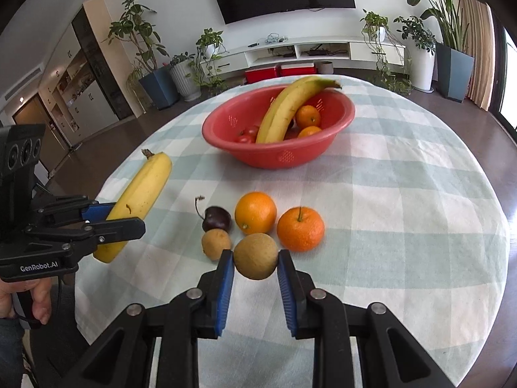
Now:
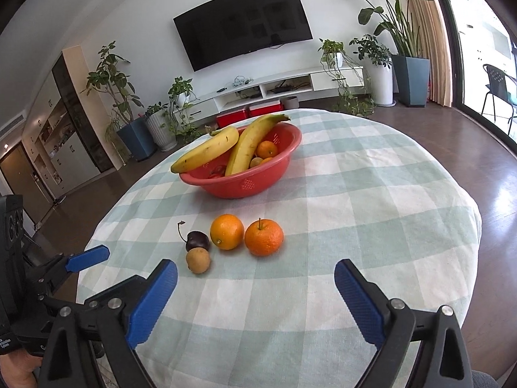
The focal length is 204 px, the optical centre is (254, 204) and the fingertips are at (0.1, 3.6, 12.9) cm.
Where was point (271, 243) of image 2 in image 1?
[310, 240]
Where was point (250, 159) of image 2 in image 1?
[288, 124]
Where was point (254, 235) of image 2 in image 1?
[291, 227]
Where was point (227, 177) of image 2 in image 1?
[262, 146]
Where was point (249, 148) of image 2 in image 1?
[289, 111]
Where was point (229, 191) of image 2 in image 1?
[262, 162]
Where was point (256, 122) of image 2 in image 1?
[301, 83]
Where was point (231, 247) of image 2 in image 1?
[259, 234]
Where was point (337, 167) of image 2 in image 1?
[387, 153]
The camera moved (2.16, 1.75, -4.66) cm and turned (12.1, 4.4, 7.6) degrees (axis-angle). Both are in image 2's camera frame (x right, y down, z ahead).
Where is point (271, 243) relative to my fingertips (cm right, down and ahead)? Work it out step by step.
Match in image 1: (310, 240)
Lens distortion: small
Corrected for the turn = (310, 240) rotated by (-12.1, -4.4, -7.6) degrees = (304, 278)
Parallax in y = 278 - 243 = 35 px
Pixels from centre = 278 - 204 = 74 px
Depth = (focal length * move down - pixels from centre * move ahead) / parallax = (204 * 1.75 - 74 * (-4.66)) / 35 = (357 - (-344.84)) / 35 = 701.84 / 35 = 20.1 cm
Right of the camera = (x - centre x) * depth / focal length = (271 - 254) * 20.1 / 204 = 1.7 cm
Down from the camera = (y - centre y) * depth / focal length = (243 - 204) * 20.1 / 204 = 3.8 cm
Offset = (right, down, depth) - fingertips = (1.7, 3.8, 20.1) - (0.1, 3.6, 12.9) = (1.6, 0.2, 7.2) cm
Between the fingers? no
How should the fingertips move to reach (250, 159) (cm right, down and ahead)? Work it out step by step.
Match in image 1: (288, 124)
Lens distortion: too large to triangulate
Depth by eye: about 32.0 cm
Right of the camera: about -0.8 cm
Down from the camera: about -7.1 cm
Offset = (right, down, depth) - fingertips = (-0.8, -7.1, 32.0) - (0.1, 3.6, 12.9) = (-0.9, -10.7, 19.1) cm
Between the fingers? no
